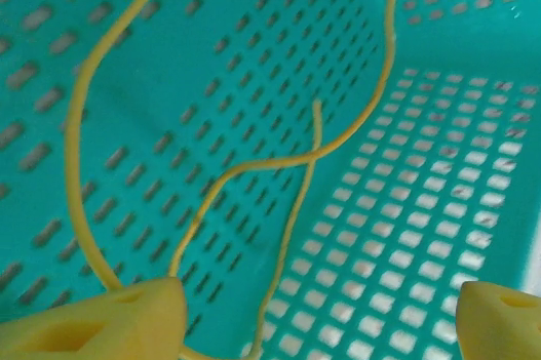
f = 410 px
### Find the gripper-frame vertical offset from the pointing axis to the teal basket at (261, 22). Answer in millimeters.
46 up

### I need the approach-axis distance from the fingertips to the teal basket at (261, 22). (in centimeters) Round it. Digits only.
11

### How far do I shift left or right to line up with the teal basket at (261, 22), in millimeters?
26 left

